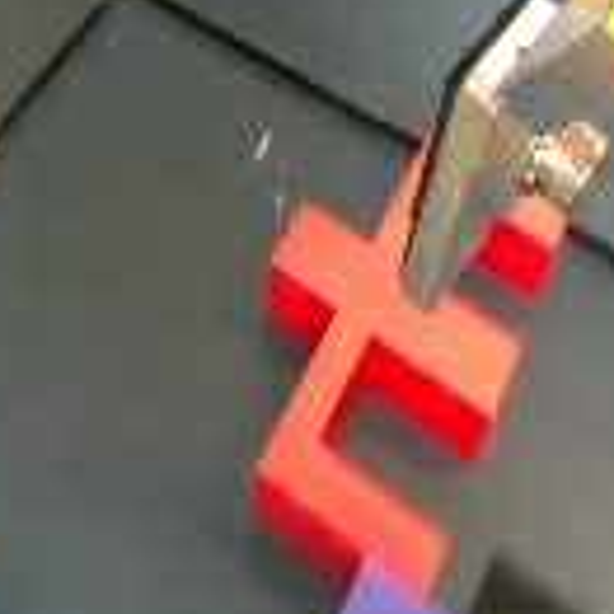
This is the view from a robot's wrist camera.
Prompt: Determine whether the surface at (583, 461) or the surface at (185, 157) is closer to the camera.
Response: The surface at (583, 461)

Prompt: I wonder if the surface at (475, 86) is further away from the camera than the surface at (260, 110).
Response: Nope

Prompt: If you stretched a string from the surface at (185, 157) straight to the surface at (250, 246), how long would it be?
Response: 5.5 cm

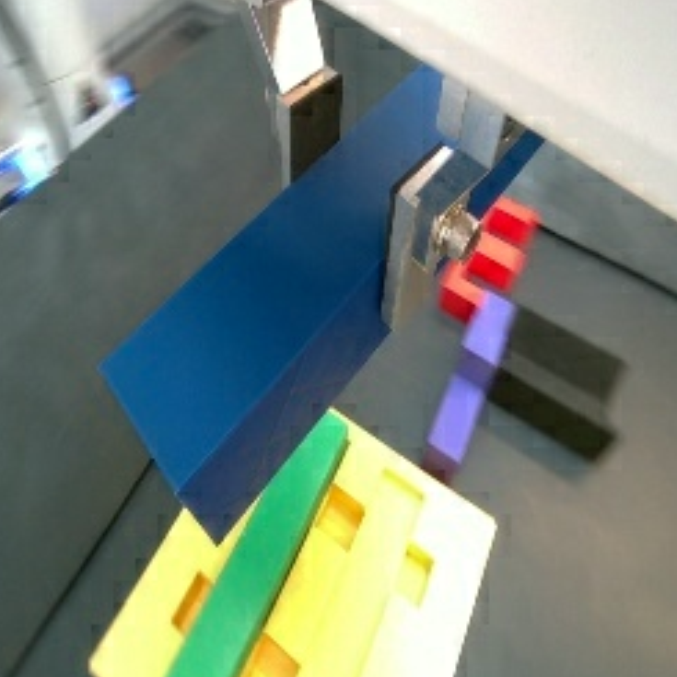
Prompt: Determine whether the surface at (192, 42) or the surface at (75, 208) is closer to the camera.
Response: The surface at (75, 208)

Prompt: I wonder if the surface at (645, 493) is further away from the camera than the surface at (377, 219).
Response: Yep

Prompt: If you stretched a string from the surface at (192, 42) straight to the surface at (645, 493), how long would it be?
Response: 89.2 cm

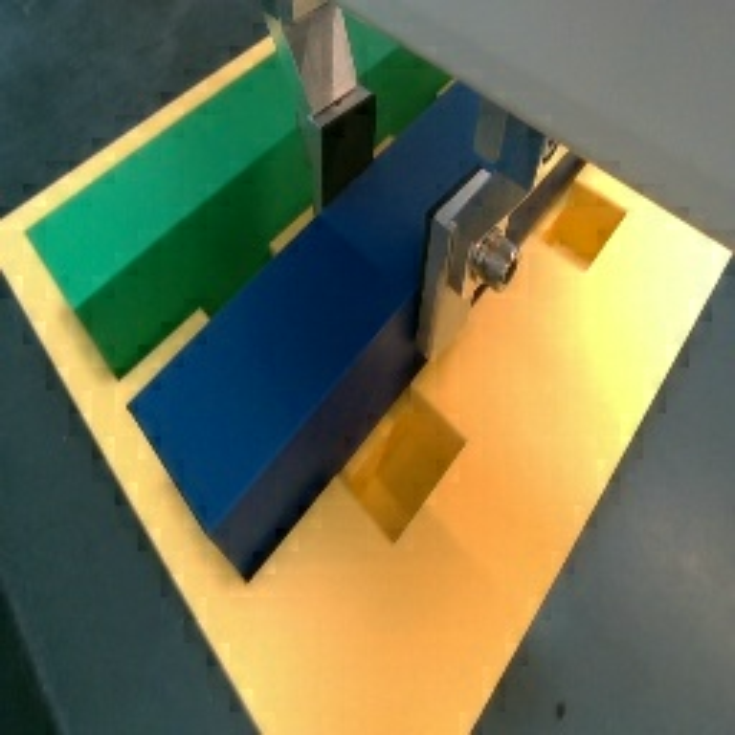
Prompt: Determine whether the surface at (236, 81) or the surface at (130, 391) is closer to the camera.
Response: The surface at (130, 391)

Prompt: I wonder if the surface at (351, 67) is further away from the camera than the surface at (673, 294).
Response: Nope

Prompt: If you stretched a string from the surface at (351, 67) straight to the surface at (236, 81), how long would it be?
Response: 7.2 cm

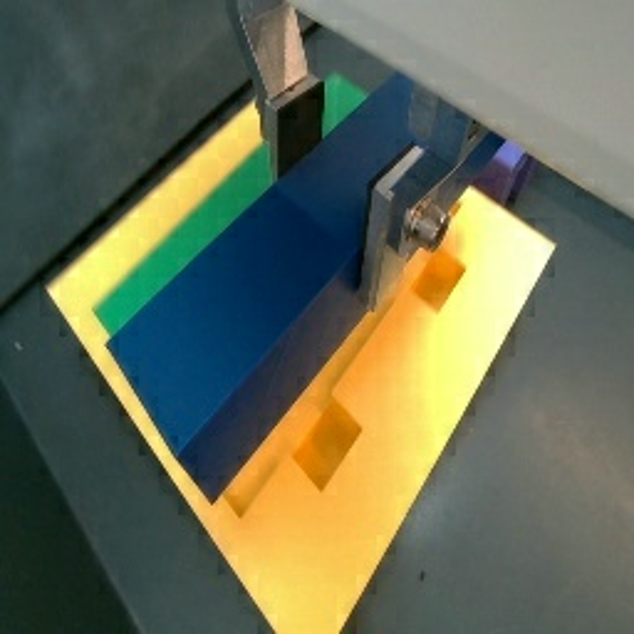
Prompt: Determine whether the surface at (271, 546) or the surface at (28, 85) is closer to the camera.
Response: The surface at (271, 546)

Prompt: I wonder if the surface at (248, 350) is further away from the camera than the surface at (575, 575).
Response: Nope

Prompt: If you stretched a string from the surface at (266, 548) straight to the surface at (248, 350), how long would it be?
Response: 10.2 cm

